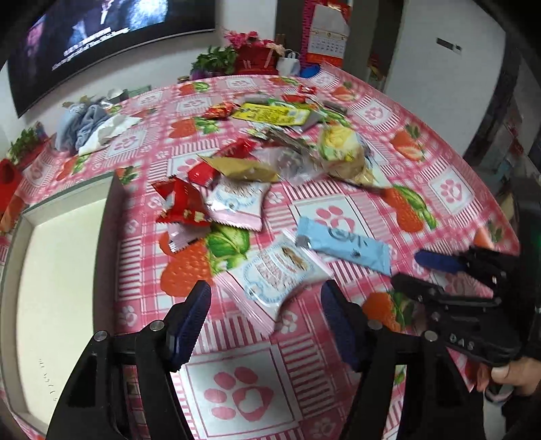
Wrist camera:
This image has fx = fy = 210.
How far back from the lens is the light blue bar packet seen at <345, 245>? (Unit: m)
0.175 m
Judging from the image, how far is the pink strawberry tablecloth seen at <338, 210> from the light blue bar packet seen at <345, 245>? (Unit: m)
0.051 m
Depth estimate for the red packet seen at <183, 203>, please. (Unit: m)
0.152 m
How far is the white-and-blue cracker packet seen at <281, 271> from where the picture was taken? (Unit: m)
0.148 m
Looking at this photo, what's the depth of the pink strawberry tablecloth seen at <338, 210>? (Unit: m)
0.210 m
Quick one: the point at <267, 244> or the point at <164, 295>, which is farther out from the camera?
the point at <267, 244>
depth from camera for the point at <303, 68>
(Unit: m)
1.248 m
